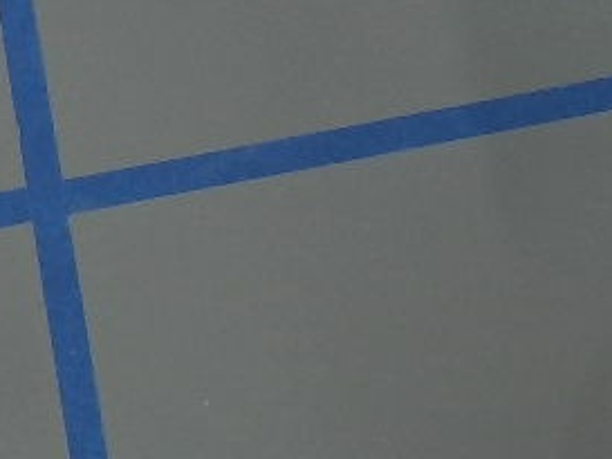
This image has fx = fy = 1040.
(1) How far into the scene is the spot at pixel (451, 130), counting from the camera?
Solution: 0.31 m
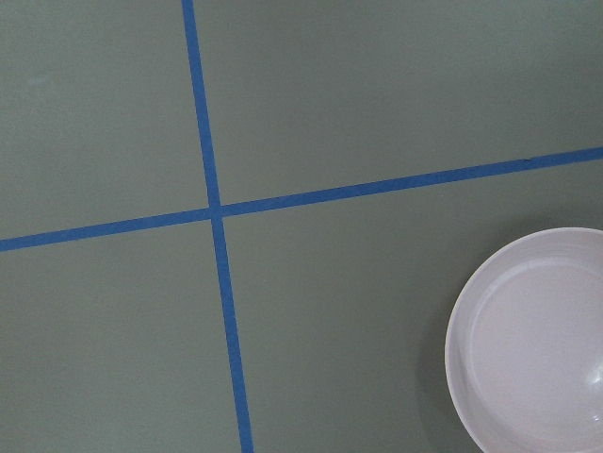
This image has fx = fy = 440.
(2) How far into the scene is the spot at pixel (354, 58), counting from the camera?
Solution: 0.39 m
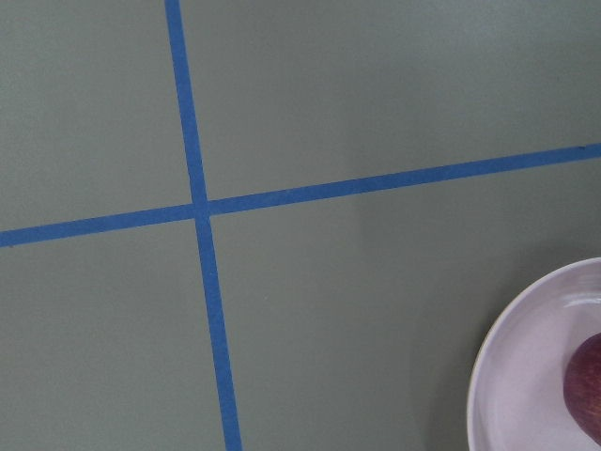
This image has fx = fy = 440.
(3) How far into the scene is the spot at pixel (380, 116), counting from the camera?
Solution: 0.30 m
